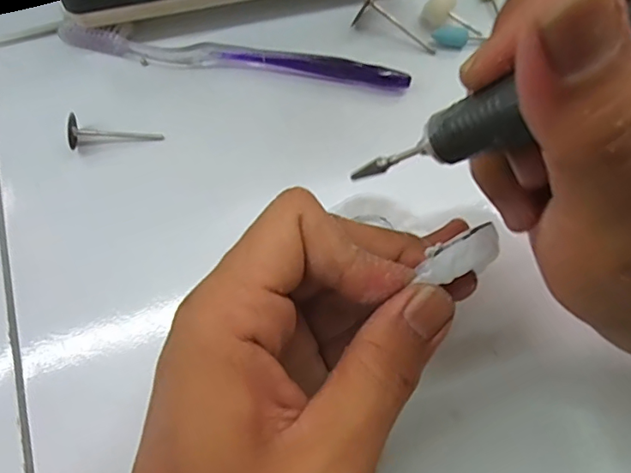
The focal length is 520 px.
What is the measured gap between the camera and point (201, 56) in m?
0.278

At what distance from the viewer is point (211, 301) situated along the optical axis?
15.2 centimetres

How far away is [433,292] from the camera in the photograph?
0.537 ft

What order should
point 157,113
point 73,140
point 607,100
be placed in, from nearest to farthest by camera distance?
point 607,100
point 73,140
point 157,113

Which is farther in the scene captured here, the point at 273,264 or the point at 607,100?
the point at 273,264

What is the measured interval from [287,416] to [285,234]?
5.4cm

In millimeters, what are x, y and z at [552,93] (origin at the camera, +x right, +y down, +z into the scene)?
(47, -29, 105)

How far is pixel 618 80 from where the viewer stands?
102 mm

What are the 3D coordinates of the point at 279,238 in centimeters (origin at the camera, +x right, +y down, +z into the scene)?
(-1.1, 0.1, 15.7)

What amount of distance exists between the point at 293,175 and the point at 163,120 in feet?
0.258

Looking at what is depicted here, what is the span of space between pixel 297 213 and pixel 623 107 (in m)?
0.090

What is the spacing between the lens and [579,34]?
0.320ft

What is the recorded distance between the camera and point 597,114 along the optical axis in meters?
0.104

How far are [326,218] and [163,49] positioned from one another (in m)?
0.170

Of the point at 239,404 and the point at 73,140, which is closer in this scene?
the point at 239,404

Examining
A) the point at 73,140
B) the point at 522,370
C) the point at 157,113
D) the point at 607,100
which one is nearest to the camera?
the point at 607,100

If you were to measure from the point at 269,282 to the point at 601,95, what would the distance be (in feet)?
0.315

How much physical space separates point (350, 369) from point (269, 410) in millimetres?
26

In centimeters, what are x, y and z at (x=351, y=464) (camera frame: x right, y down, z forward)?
(1.0, 6.1, 14.2)

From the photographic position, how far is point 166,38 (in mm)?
282

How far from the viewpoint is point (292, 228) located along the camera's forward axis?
0.159 meters

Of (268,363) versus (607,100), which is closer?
(607,100)

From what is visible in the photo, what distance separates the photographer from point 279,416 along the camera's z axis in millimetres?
154
